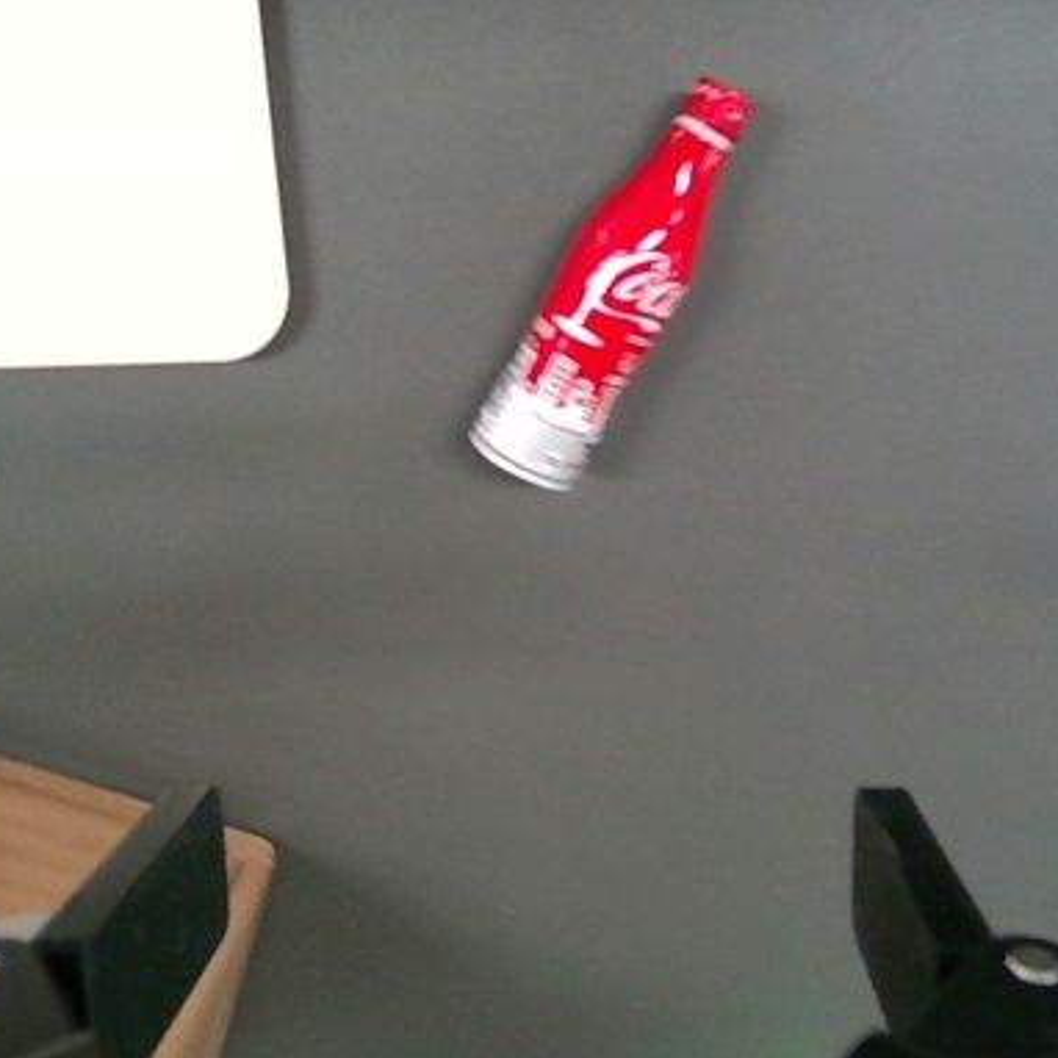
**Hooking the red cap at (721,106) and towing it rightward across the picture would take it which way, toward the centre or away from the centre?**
away from the centre

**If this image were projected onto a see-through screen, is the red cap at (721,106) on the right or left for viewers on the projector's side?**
right

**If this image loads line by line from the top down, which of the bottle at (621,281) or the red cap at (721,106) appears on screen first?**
the red cap

